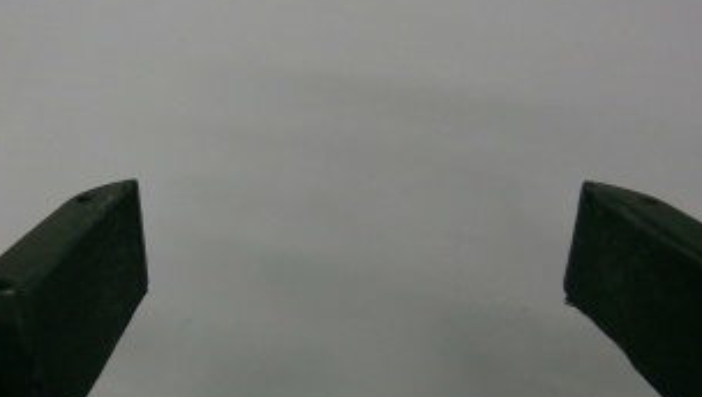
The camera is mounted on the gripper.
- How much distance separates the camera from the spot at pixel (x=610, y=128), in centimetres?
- 15.5 cm
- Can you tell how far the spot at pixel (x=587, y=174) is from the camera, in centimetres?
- 14.6 cm
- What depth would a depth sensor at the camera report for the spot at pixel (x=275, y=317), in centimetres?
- 12.0 cm
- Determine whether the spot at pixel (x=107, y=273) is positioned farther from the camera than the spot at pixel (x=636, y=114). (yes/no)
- no
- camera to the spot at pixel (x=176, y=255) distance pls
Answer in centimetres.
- 12.7 cm
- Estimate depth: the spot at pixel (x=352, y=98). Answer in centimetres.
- 15.7 cm
